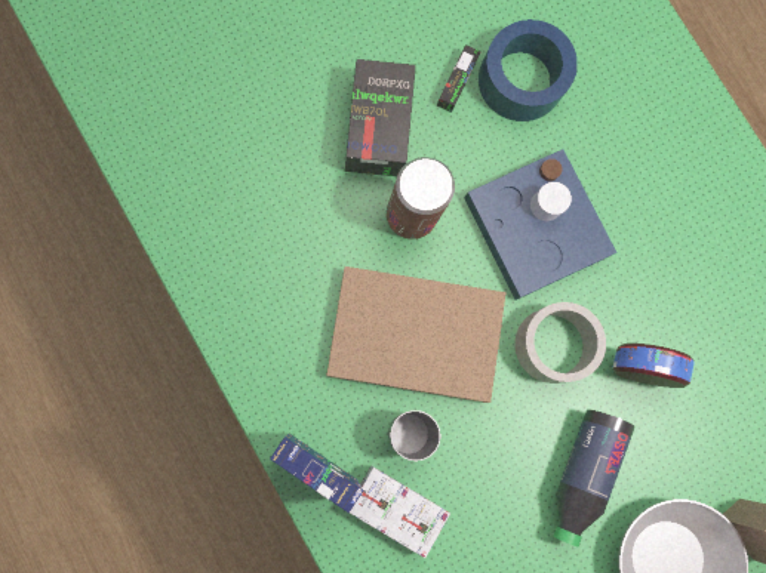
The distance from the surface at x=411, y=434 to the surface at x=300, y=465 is 0.187 metres.
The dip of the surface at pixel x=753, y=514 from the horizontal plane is 90°.
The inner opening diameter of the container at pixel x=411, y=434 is 0.055 metres.
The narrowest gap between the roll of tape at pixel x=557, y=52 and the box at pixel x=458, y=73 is 0.007 metres.
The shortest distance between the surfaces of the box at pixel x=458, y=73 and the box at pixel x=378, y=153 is 0.036 metres.
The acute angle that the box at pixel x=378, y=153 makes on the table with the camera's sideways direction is 85°.
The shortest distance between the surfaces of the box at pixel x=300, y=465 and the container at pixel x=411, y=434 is 0.056 metres.
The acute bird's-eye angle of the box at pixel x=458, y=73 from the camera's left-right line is 65°.
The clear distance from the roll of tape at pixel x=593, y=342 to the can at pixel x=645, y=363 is 0.018 metres.
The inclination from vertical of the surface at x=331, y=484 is 90°.
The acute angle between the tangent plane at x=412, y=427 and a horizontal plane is 1°.
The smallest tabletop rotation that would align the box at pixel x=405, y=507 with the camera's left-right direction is 30°.
